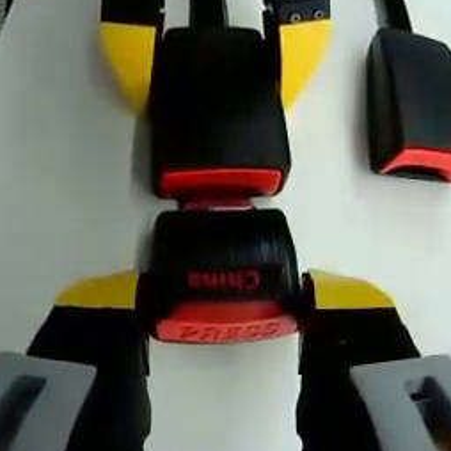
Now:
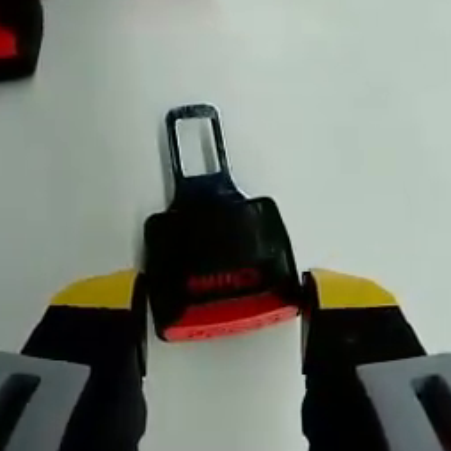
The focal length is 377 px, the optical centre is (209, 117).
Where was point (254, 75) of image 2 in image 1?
out of view
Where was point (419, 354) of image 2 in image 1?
on the gripper
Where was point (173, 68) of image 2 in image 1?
[425, 276]
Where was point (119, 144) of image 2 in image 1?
hidden
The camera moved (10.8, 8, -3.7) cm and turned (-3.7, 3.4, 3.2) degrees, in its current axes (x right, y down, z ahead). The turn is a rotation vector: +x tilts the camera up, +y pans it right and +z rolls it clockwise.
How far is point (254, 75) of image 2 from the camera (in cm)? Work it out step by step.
Same point in image 1: out of view, so can't triangulate
Estimated depth ~ 18.3 cm
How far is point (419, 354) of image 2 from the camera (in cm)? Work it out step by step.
Same point in image 1: it moves with the camera, so can't triangulate
Estimated depth ~ 6.0 cm
